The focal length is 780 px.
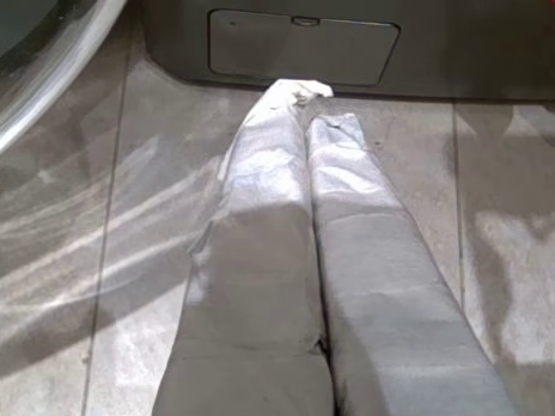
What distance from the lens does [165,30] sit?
68.0 centimetres

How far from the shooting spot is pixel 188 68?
0.732m

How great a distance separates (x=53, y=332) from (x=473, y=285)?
0.381 m

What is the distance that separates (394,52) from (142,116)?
0.251 meters

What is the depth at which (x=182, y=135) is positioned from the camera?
753 millimetres

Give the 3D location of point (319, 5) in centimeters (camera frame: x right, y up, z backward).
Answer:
(3.2, 16.3, -61.9)

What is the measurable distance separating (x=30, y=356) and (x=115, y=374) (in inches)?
3.01

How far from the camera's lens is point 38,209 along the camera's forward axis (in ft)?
2.345

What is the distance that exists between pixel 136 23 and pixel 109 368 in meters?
0.351

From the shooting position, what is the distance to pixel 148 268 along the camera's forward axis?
0.705m

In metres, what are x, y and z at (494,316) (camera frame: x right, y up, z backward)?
(0.193, -0.097, -0.716)

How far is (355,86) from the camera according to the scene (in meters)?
0.744

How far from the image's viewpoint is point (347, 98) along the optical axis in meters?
0.775

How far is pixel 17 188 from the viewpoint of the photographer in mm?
720

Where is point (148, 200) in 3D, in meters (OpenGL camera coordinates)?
(-0.124, 0.008, -0.727)

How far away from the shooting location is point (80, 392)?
26.10 inches
